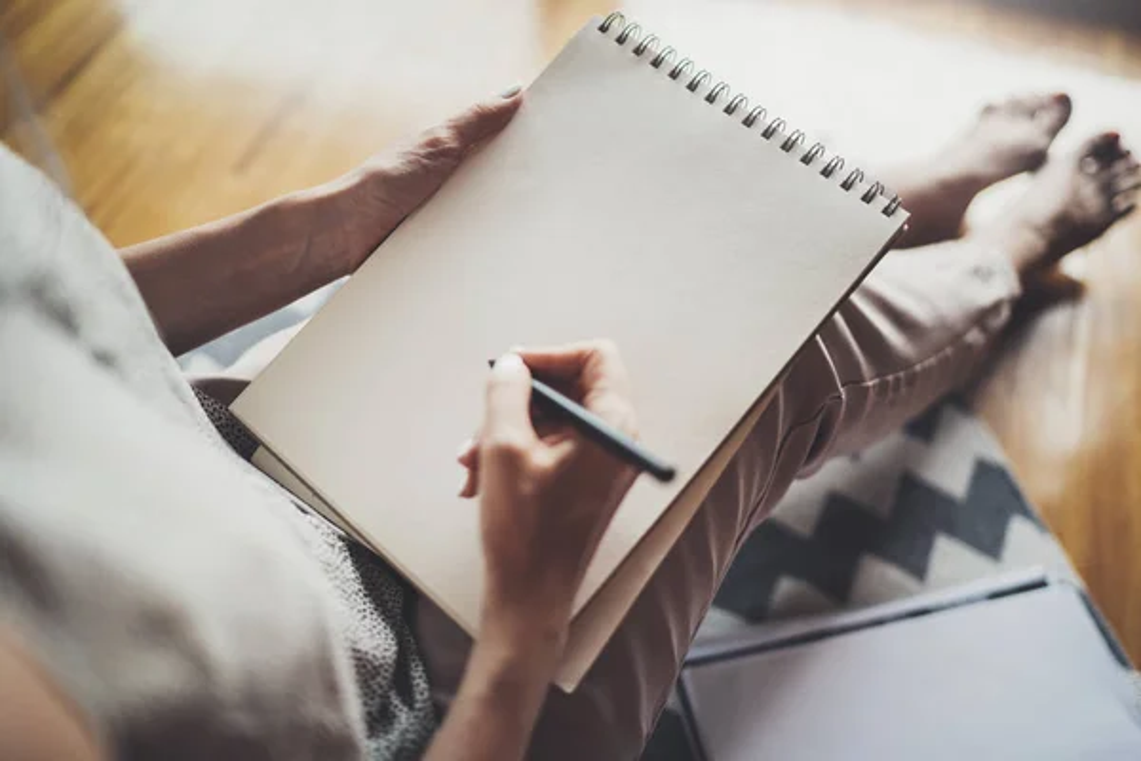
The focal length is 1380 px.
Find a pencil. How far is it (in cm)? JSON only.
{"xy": [599, 430], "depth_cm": 56.3}
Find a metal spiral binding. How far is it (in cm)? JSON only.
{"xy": [740, 105], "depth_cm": 69.6}
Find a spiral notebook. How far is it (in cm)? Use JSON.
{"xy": [565, 267], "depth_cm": 67.6}
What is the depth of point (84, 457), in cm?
50.2
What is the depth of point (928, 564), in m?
0.915
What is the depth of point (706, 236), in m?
0.673
